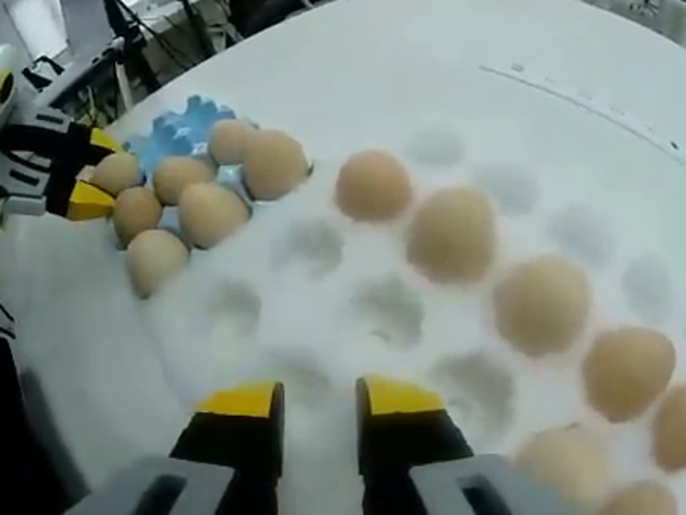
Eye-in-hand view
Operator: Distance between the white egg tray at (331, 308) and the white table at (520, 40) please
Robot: The distance is about 0.457 metres.
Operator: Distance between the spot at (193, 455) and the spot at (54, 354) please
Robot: The distance is about 0.239 metres.
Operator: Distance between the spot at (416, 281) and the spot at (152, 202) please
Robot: The distance is about 0.176 metres.
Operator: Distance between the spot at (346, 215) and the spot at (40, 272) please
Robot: The distance is about 0.345 metres.
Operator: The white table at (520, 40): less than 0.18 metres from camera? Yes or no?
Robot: no
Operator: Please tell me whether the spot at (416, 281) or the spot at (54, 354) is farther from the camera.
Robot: My answer is the spot at (54, 354).
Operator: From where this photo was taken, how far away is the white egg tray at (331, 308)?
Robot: Maybe 0.149 metres.
